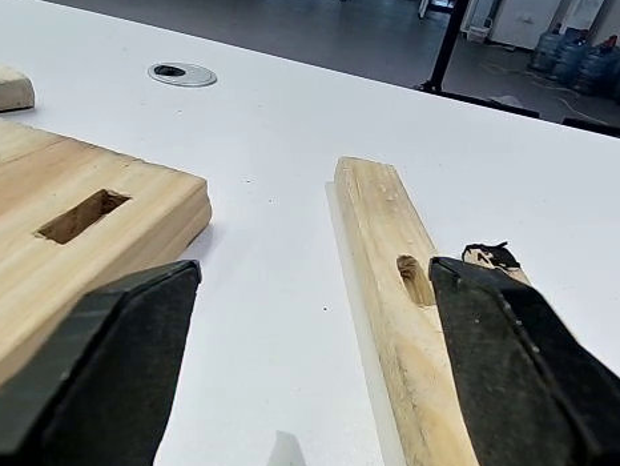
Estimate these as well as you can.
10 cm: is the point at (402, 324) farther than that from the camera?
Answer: yes
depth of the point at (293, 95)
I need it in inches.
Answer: 14.8 in
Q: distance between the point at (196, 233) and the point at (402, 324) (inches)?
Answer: 4.1 in
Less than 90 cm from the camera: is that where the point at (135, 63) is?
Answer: yes
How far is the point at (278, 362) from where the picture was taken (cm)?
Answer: 15.2 cm
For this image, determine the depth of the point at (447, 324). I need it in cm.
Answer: 9.2 cm
